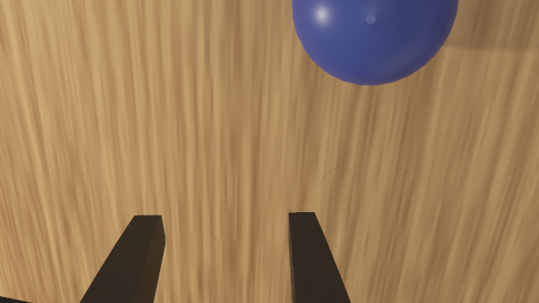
I want to know how far the surface at (182,169) is from the camera. Report lengths in inches. Just the number.
12.2
In this picture, the ball @ (372,36) is left of the gripper or right?
right
Left/right offset of the surface at (470,91) with respect to the end effector, in inches? Just the number. Use signs: + is left.
-4.7
Is the fingertip distance to the surface at (9,153) shorter than 20 in? Reply YES or NO.
YES
The surface at (182,169), left of the hand or right of it?
left
Determine if the end effector, advanced 5 in along its pointing direction, would still be short of the ball @ (372,36). Reply YES or NO.
NO
How far must the end effector move forward until its tips are level with the surface at (470,91), in inches? Just the number.
5.5
